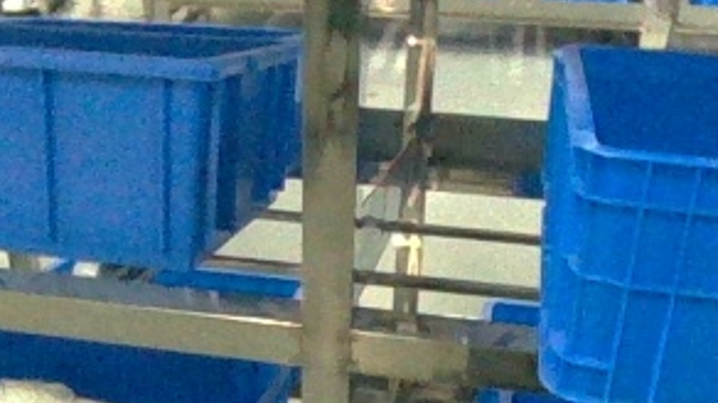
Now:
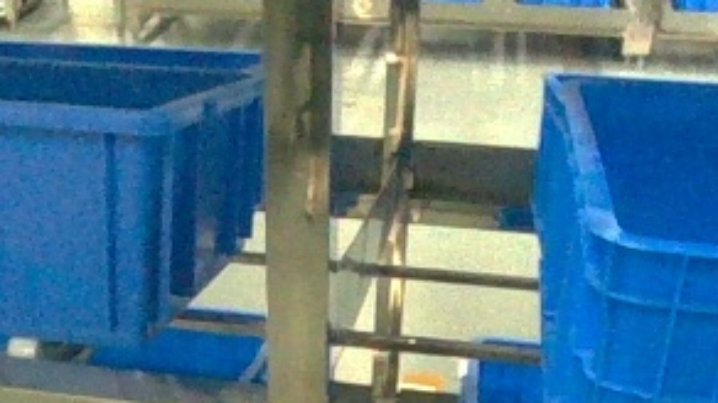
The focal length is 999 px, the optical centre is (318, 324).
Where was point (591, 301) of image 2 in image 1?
[576, 208]
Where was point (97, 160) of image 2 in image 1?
[155, 103]
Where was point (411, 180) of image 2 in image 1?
[430, 150]
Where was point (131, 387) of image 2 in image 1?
[180, 301]
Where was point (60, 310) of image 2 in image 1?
[120, 233]
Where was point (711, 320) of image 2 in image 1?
[672, 217]
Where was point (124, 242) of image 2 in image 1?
[177, 175]
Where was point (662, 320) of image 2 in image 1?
[632, 217]
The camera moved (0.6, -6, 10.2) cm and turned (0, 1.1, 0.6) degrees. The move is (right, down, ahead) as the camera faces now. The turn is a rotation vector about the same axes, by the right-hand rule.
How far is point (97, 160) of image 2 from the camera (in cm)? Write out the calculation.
Same point in image 1: (155, 103)
Lens distortion: small
With the camera's turn undone = (155, 103) rotated by (0, -1.1, -0.6) degrees = (133, 104)
Disparity in y = 104 - 160 = -56 px
Pixels from centre = 104 - 324 = -220 px
Depth = (focal length · move down - pixels from centre · move ahead) / disparity = (999 · (-6) - (-220) · 10.2) / (-56) = (-5994 - (-2244)) / (-56) = -3750 / (-56) = 67.0 cm
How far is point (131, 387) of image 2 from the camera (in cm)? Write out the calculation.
Same point in image 1: (180, 301)
Lens distortion: small
With the camera's turn undone = (180, 301) rotated by (0, -1.1, -0.6) degrees = (160, 302)
Disparity in y = 302 - 387 = -85 px
Pixels from centre = 302 - 324 = -22 px
Depth = (focal length · move down - pixels from centre · move ahead) / disparity = (999 · (-6) - (-22) · 10.2) / (-85) = (-5994 - (-224.4)) / (-85) = -5769.6 / (-85) = 67.9 cm
